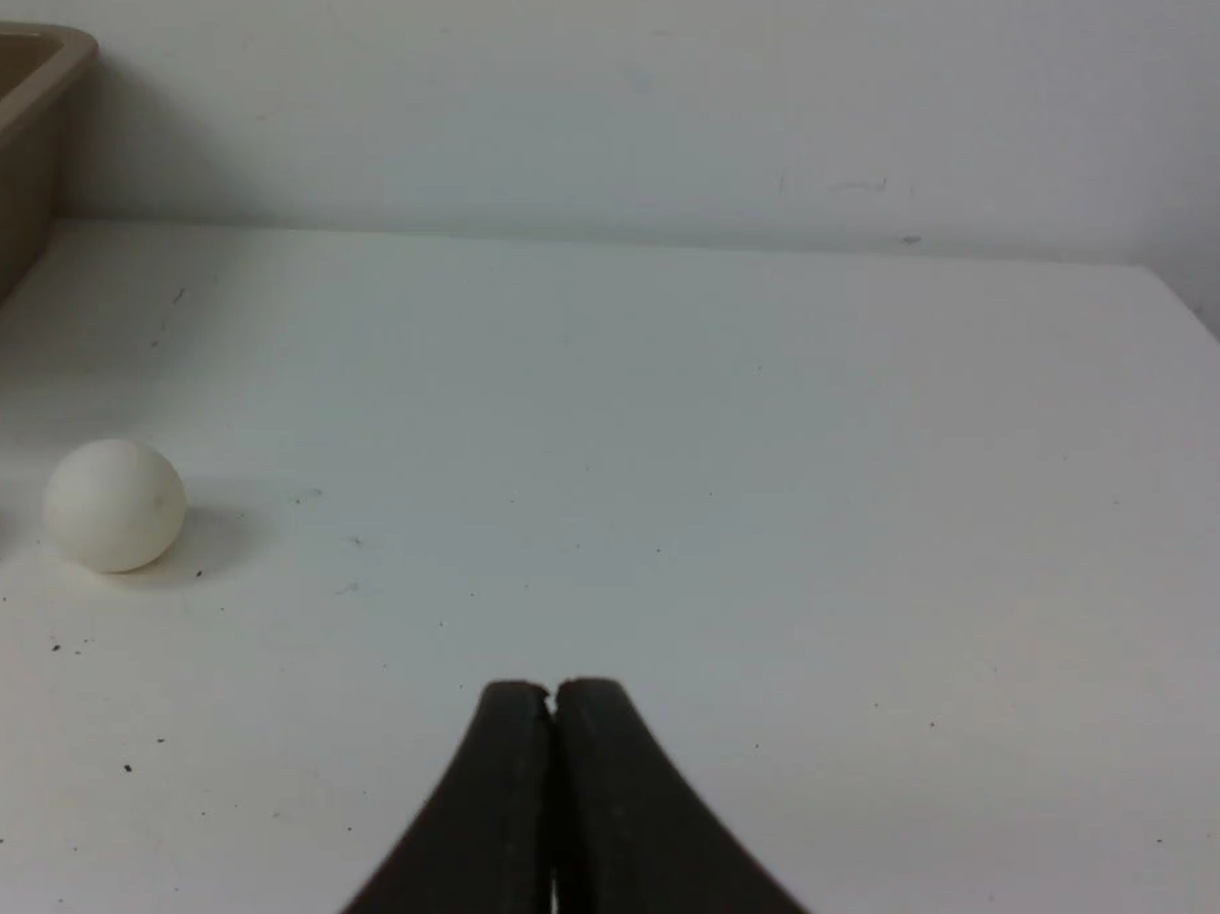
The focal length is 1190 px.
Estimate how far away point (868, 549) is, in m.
0.39
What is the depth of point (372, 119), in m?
0.56
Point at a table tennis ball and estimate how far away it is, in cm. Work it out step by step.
Pixel: (115, 500)
Endpoints: (114, 439), (114, 571)
Span in pixels = 571 − 439 = 132 px
True span ≈ 4.0 cm
Depth = focal length × true span / span in pixels = 1190 × 4.0 / 132 = 36.1 cm
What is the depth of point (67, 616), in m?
0.35
